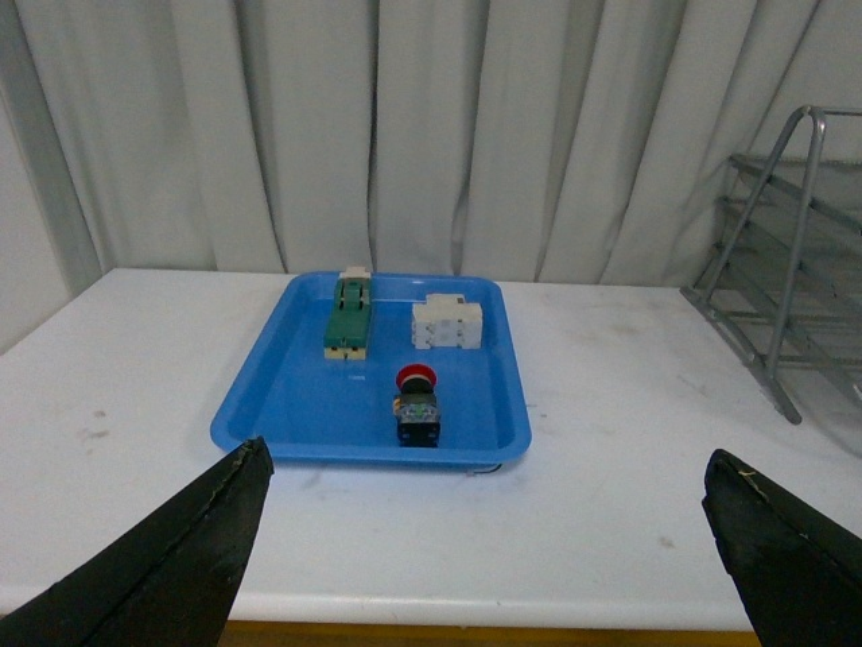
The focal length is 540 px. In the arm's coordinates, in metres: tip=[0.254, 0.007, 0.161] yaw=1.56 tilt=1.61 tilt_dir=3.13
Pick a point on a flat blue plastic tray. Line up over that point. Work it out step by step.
Flat blue plastic tray: pixel (298, 406)
Going straight down, the gripper lands: below the picture
Gap right in the picture ≈ -0.123 m
Gap up in the picture ≈ 0.335 m
Picture right, in the arm's axes = (cos(yaw), sin(yaw)) = (cos(1.56), sin(1.56)) = (0.011, 1.000)
Picture up, in the arm's axes = (-sin(yaw), cos(yaw)) = (-1.000, 0.011)
Move = gap right × picture right + gap up × picture up = -0.123 × (0.011, 1.000) + 0.335 × (-1.000, 0.011) = (-0.336, -0.119) m
Goal = tip + move = (0.254, 0.007) + (-0.336, -0.119) = (-0.082, -0.112) m
Length of the move = √((-0.336)² + (-0.119)²) = 0.356 m
Lined up before the move (within 0.02 m)? 0.356 ≥ 0.02, so no
